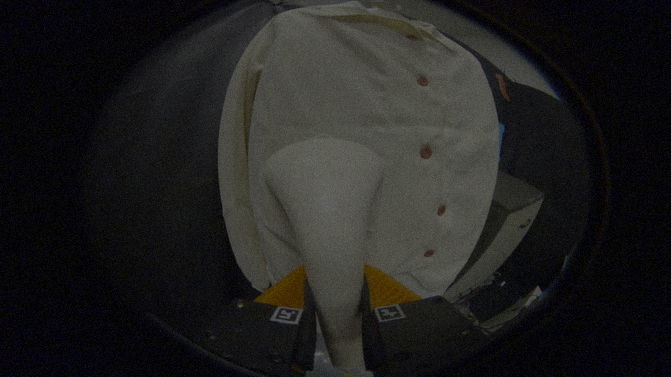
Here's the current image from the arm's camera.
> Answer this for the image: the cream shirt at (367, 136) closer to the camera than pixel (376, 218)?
Yep
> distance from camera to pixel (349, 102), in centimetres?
Approx. 14.6 centimeters
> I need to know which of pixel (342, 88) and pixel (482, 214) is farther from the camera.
Pixel (482, 214)
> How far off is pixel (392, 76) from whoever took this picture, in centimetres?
Approx. 13.6 centimeters
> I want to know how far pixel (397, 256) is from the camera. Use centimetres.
Approx. 20.3 centimeters
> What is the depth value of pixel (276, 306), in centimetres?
Approx. 6.6 centimeters
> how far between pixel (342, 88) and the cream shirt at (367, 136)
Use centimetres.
Approx. 6.5 centimeters
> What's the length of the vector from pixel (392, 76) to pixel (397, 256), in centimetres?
Approx. 25.2 centimeters
